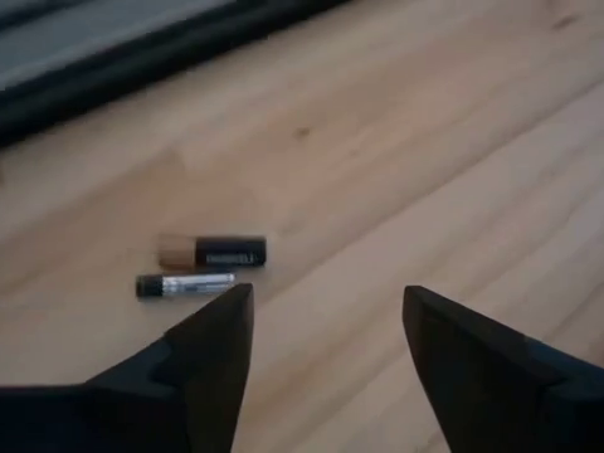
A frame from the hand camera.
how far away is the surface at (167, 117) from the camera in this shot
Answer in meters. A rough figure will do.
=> 0.21
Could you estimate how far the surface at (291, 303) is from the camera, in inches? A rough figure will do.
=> 7
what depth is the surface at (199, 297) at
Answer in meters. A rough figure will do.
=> 0.18
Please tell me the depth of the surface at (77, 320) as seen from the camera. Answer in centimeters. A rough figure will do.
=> 17
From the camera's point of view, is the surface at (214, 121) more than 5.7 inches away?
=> Yes.
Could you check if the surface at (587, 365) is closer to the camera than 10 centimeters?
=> Yes.
